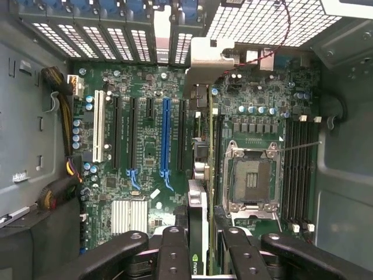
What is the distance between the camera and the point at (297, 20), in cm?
Around 20.9 cm

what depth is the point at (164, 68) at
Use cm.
Around 29.1 cm

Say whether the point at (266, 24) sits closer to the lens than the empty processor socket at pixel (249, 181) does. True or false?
True

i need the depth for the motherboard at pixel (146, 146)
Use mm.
Around 291 mm

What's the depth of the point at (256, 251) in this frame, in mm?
Around 87 mm

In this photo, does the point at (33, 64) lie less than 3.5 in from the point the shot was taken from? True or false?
False

